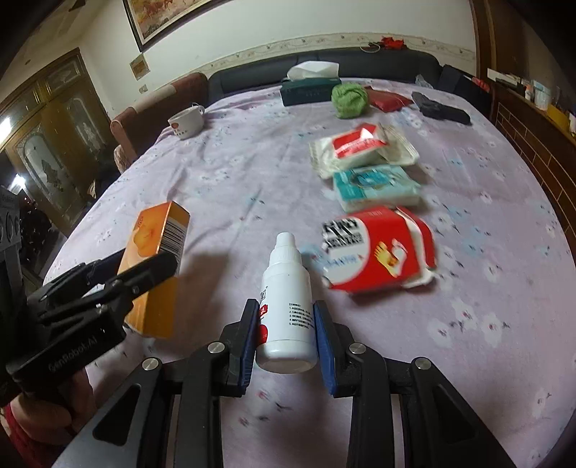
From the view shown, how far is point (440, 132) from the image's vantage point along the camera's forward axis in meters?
0.262

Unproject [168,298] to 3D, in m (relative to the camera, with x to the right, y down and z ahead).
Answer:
(-0.083, 0.035, 0.140)

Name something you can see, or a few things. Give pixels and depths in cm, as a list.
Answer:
- torn red packet (378, 252): 13.6 cm
- green cloth ball (349, 95): 31.0 cm
- small white dropper bottle (286, 302): 10.4 cm
- cup (185, 121): 42.8 cm
- tissue box (310, 88): 40.0 cm
- teal wipes pack (374, 187): 17.4 cm

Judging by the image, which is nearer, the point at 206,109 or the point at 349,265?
the point at 349,265

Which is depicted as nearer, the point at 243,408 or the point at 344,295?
the point at 243,408

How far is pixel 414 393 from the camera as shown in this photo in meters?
0.051

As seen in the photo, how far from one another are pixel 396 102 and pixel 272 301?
1.512 ft

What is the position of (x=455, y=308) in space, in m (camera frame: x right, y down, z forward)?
(0.124, 0.043, 0.119)

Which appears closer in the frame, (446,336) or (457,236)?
(446,336)

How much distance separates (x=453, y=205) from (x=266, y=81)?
64.26 inches

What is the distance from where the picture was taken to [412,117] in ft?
0.993

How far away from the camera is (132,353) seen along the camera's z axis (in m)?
0.149

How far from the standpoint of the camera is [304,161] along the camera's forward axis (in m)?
0.266

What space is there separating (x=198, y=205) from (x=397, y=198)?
0.222 m

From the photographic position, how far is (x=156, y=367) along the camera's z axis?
0.060 meters

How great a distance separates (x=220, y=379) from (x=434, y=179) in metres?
0.268

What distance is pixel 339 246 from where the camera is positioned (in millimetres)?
140

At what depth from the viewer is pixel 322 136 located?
303mm
